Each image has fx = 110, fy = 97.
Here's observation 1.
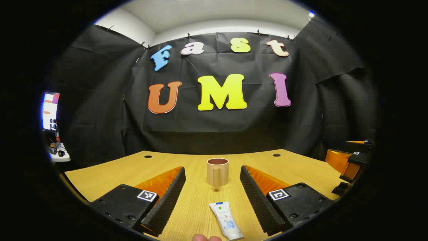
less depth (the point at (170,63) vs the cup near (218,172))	the cup near (218,172)
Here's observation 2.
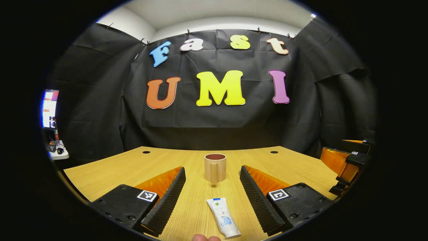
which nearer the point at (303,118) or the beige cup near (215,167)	the beige cup near (215,167)
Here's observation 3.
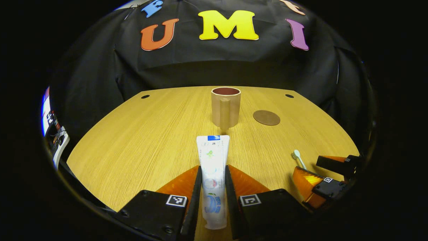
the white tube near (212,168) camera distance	12.9cm
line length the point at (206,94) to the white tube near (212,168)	43.4cm
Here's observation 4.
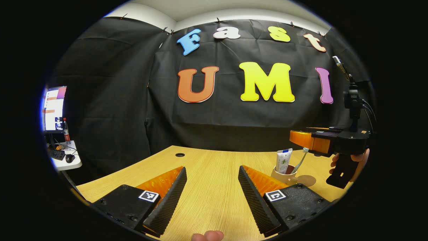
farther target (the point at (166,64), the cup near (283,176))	the point at (166,64)
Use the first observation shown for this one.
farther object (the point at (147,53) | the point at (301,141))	the point at (147,53)
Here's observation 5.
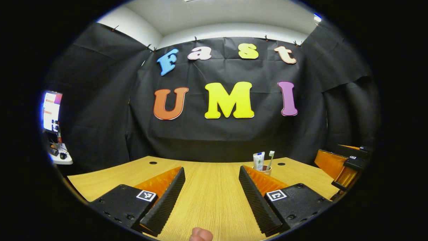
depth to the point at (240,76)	46.4cm
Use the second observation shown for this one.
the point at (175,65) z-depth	75.4cm
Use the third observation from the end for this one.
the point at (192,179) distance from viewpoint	10.6cm
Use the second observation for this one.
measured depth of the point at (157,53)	76.4cm
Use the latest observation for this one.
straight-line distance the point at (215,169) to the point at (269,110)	35.7cm
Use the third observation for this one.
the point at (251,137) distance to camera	25.9cm
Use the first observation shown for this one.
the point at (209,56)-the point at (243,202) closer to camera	the point at (243,202)
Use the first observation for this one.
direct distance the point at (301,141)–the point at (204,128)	72.4cm
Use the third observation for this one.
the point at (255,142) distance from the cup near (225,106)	11.6cm
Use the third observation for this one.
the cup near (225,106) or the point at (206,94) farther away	the point at (206,94)
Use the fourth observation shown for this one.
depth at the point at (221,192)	26.1cm
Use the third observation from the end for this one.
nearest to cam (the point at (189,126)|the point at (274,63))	the point at (189,126)
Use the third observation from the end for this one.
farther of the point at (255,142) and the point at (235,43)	the point at (235,43)
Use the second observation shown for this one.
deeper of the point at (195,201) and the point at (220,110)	the point at (220,110)
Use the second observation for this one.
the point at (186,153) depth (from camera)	59.5cm
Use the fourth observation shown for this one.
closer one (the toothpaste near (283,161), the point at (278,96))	the toothpaste near (283,161)
